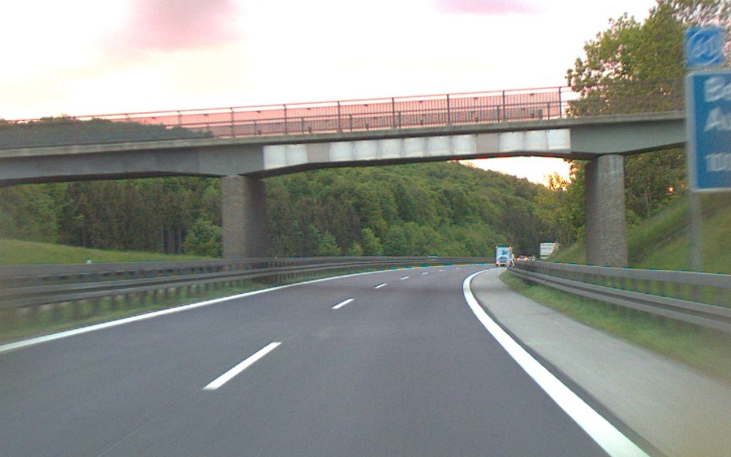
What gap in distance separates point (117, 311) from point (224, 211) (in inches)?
766

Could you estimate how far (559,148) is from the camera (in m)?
44.7

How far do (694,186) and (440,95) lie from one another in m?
26.6

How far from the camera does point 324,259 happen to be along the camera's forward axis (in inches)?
2710

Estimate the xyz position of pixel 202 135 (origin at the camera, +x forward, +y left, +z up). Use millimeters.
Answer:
(46899, 6782, 3682)

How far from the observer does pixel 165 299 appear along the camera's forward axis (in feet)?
107

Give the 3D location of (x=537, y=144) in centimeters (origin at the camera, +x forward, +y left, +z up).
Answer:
(4488, -696, 322)

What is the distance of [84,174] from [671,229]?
26014 mm

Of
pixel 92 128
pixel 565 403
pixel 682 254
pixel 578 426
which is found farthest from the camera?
pixel 92 128

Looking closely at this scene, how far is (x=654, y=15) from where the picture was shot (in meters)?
63.8

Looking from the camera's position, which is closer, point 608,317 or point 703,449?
point 703,449

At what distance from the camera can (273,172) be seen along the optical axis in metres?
48.2

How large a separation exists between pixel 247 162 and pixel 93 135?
21.6 ft

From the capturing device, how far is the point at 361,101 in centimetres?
4580

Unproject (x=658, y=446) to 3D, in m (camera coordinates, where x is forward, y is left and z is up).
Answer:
(8.96, -2.38, -1.69)

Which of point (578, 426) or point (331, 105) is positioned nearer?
point (578, 426)

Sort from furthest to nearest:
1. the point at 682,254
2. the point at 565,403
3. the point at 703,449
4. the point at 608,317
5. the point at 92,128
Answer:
the point at 92,128, the point at 682,254, the point at 608,317, the point at 565,403, the point at 703,449

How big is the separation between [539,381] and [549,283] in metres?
24.1

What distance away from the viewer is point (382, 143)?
4594 centimetres

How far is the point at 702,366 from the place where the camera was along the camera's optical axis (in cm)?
1479

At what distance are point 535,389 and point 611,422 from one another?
8.20ft

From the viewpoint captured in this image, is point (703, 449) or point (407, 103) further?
point (407, 103)

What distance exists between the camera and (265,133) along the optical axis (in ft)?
153
